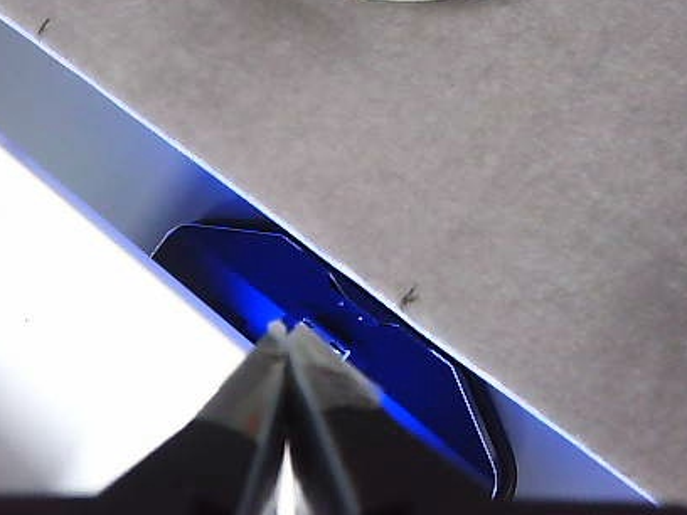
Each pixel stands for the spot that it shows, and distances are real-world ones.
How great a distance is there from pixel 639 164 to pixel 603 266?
0.135 ft

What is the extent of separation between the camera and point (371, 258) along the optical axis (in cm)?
31.4

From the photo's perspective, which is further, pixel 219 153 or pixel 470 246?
pixel 219 153

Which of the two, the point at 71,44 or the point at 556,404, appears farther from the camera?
the point at 71,44

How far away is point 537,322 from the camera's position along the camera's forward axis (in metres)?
0.299

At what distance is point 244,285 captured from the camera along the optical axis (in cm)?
96.6

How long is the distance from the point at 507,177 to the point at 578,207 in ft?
0.094

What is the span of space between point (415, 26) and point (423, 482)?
0.863 feet

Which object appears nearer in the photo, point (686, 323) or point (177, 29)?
point (686, 323)

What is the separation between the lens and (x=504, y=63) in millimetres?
308

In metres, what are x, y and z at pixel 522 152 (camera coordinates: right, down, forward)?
(0.071, -0.042, 0.304)

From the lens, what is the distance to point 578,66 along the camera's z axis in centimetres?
30.1

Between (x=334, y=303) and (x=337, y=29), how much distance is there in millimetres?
635

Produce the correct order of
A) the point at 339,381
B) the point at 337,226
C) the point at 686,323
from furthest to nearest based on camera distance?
the point at 337,226 > the point at 686,323 > the point at 339,381

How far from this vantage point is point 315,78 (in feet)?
1.064

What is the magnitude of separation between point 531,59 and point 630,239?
80mm

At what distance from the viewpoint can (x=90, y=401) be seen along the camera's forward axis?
1.182 feet

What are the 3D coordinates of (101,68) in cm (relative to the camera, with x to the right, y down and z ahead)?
(-11.3, -8.9, 34.5)

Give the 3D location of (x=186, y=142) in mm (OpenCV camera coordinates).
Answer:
(-71, -52, 334)

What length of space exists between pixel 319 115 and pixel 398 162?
4.0cm

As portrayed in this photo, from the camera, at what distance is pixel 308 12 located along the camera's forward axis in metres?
0.327

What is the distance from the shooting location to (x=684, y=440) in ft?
0.938

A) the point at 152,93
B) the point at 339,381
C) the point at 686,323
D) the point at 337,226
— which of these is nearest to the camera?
the point at 339,381
